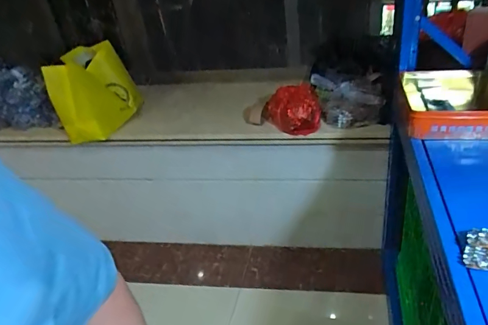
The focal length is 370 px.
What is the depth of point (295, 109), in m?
1.10
